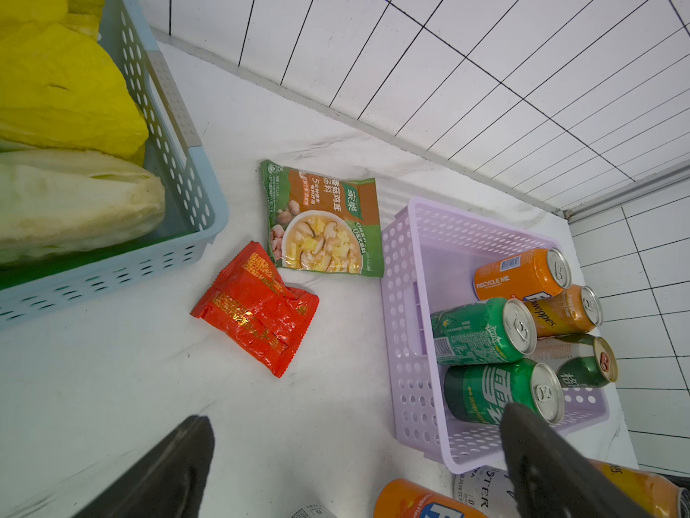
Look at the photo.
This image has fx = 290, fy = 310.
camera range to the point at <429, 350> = 275 mm
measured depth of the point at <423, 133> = 500 mm
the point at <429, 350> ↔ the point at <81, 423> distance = 277 mm
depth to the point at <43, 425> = 190 mm
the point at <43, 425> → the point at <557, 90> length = 667 mm
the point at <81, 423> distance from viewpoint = 199 mm
